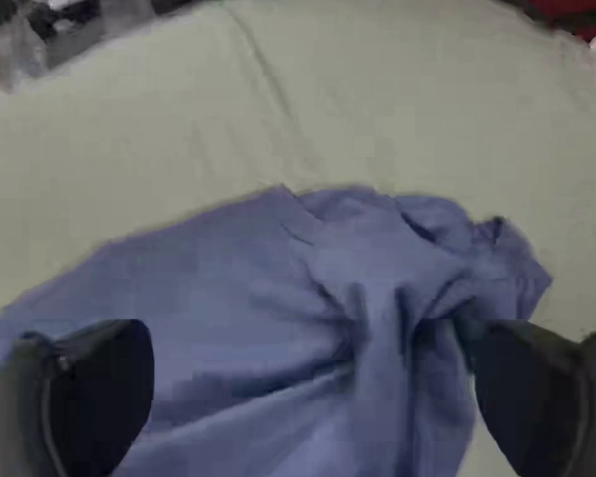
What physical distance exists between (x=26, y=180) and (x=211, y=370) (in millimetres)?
367

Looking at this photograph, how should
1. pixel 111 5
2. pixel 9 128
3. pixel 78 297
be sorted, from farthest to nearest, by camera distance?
1. pixel 111 5
2. pixel 9 128
3. pixel 78 297

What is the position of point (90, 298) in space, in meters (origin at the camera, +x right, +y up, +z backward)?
(-0.131, -0.044, -0.207)

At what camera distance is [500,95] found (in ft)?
1.076

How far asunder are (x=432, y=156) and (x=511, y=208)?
83mm

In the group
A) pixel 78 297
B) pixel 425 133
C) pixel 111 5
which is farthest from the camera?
pixel 111 5

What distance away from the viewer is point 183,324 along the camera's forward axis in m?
0.186

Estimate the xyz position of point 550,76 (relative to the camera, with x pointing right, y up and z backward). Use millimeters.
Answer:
(313, 183, -338)

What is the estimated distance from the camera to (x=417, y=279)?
162 mm

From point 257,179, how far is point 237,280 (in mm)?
135

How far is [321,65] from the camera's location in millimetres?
415

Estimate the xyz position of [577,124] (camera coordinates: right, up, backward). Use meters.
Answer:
(0.289, 0.102, -0.284)

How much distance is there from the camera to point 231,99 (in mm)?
397

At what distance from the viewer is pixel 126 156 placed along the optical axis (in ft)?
1.181

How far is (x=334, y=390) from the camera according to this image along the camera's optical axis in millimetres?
154

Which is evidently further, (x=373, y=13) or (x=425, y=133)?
(x=373, y=13)

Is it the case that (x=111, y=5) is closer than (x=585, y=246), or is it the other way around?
(x=585, y=246)

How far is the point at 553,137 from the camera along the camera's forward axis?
28.1cm

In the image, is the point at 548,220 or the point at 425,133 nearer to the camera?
the point at 548,220

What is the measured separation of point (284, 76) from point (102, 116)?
25.7 centimetres

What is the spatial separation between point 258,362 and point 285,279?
0.048 m

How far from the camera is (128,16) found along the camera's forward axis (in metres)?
2.477

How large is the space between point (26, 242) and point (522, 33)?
2.304ft
